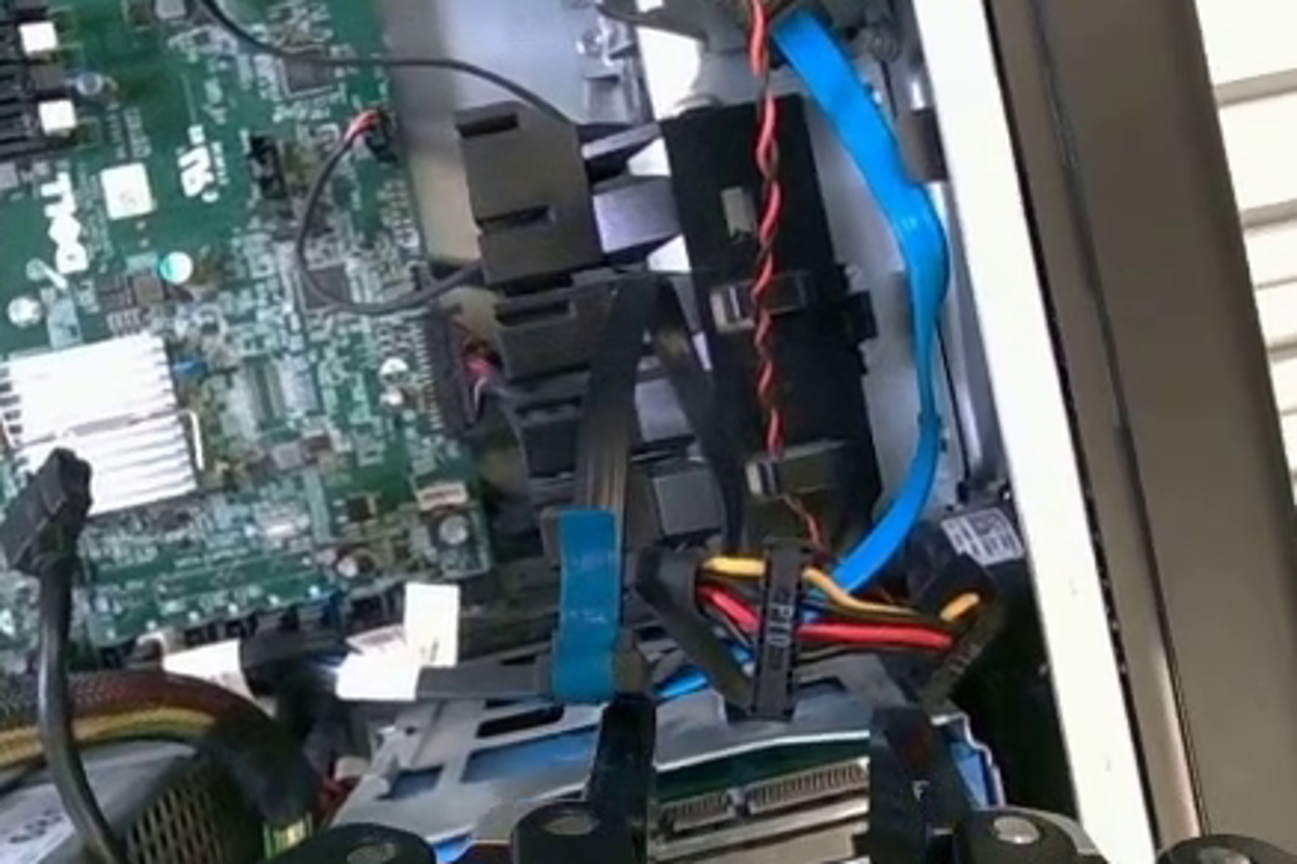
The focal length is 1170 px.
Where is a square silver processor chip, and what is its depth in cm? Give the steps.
Pixel: (102, 402)
Endpoints: (12, 446), (181, 412)
Span in pixels = sqrt((181 - 12)^2 + (446 - 412)^2) = 172 px
True span: about 4.5 cm
Distance from the camera = focal length * true span / span in pixels = 1170 * 4.5 / 172 = 30.6 cm
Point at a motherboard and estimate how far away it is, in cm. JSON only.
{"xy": [16, 173], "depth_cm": 31.4}
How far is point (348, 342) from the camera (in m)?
0.322
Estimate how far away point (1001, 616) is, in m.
0.193
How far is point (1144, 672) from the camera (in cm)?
18.1
